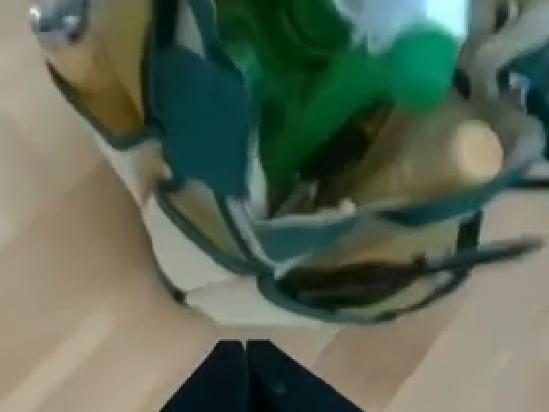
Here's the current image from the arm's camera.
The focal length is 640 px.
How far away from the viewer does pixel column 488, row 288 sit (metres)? It's 0.383 m away.
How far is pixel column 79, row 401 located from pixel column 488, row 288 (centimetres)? My estimate is 24.2 cm.
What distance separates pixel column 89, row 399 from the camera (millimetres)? Somewhere near 258 mm.
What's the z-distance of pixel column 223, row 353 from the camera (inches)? Somewhere near 3.8 in.
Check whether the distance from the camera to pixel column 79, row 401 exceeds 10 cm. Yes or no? yes
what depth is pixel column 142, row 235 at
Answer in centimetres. About 28.3 cm from the camera.
